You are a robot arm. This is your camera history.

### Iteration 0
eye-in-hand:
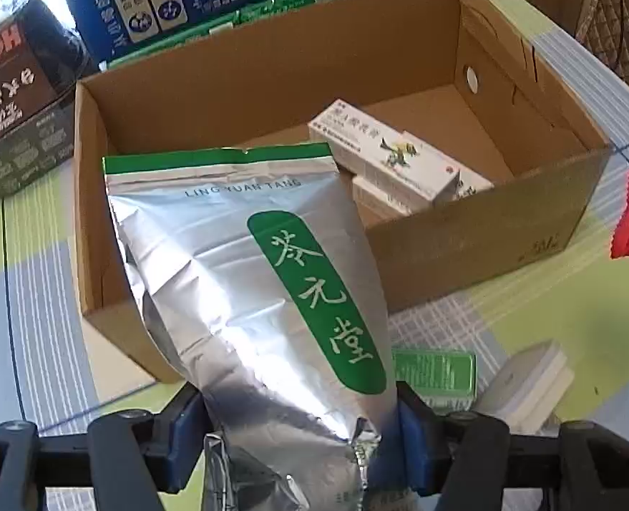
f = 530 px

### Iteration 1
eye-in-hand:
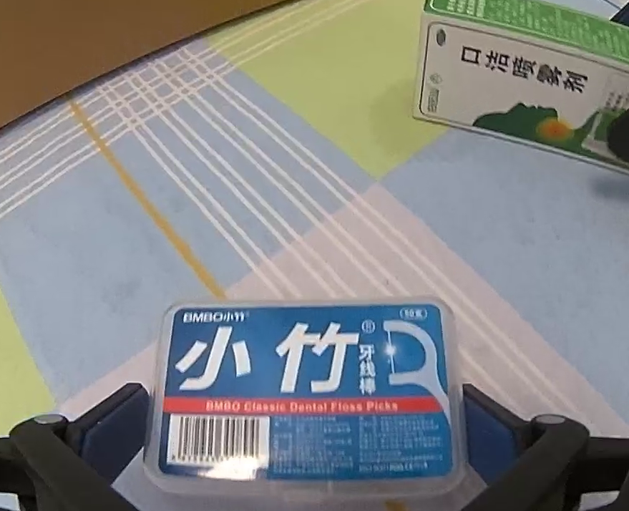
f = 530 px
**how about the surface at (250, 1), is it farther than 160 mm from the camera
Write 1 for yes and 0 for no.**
1

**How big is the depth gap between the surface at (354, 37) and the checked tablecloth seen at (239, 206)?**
Roughly 51 mm.

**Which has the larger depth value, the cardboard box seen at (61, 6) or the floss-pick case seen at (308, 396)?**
The cardboard box.

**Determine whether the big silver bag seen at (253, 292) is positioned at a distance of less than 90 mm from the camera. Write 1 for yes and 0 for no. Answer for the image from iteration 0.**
0

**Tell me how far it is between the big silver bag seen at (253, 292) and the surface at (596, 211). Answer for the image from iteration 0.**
Close to 392 mm.

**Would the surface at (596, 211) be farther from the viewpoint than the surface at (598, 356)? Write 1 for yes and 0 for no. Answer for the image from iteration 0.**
1

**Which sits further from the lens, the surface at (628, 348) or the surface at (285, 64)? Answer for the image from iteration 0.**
The surface at (285, 64) sits farther back.

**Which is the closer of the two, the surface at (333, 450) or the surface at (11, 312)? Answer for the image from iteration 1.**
The surface at (333, 450).

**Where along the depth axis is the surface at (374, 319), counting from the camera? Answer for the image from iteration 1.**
Close to 137 mm.

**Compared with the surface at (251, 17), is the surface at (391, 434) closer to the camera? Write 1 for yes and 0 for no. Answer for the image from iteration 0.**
1

